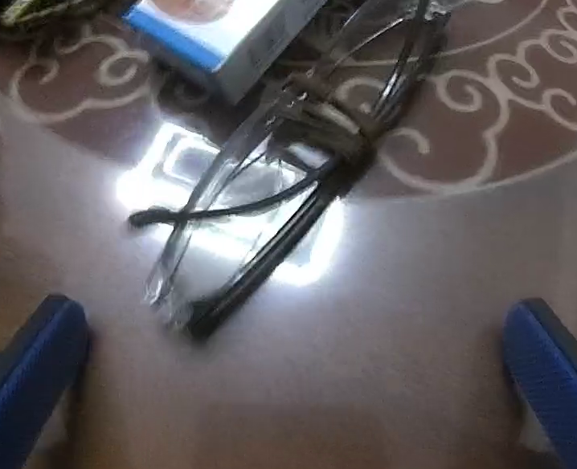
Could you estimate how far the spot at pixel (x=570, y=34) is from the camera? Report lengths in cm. Depth: 16.3 cm.
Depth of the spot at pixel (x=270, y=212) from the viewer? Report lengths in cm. I'd say 13.2 cm.
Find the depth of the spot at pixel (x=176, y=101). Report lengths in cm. I'd estimate 14.8 cm.
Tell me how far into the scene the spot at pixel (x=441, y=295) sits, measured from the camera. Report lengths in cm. Roughly 12.2 cm from the viewpoint.
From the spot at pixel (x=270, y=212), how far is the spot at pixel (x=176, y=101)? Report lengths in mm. Around 49 mm, point to point.
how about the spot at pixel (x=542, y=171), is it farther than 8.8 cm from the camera yes
